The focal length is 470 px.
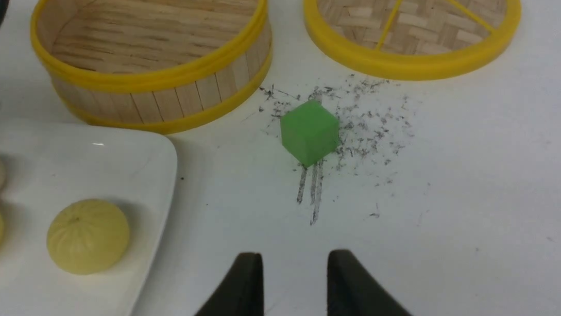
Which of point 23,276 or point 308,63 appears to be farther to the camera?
point 308,63

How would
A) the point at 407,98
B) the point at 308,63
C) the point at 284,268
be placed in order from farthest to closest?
the point at 308,63, the point at 407,98, the point at 284,268

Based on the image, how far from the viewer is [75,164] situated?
0.393 meters

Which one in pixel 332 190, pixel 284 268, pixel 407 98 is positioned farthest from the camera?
pixel 407 98

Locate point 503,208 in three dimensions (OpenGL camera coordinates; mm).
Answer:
(165, -37, -349)

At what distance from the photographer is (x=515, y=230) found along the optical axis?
1.104ft

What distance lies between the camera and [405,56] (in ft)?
1.429

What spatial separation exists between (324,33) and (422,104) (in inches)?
4.80

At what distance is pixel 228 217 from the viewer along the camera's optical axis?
0.359 metres

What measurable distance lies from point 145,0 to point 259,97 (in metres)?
0.177

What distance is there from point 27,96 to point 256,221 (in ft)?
0.916

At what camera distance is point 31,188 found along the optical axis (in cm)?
38.0

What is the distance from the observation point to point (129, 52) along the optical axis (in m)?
0.450

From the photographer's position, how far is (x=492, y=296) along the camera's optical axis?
1.008 feet

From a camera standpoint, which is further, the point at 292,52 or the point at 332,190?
the point at 292,52

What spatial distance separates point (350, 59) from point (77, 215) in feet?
0.918

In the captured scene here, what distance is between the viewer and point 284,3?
0.541m

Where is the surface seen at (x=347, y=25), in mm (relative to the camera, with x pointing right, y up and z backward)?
(66, 131, -468)

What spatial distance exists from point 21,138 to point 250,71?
20.9 centimetres

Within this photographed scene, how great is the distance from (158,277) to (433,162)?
0.756ft

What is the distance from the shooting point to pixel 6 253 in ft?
1.128

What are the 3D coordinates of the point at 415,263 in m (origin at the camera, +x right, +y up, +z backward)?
(0.094, -0.073, -0.325)

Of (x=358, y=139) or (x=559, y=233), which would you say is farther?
(x=358, y=139)
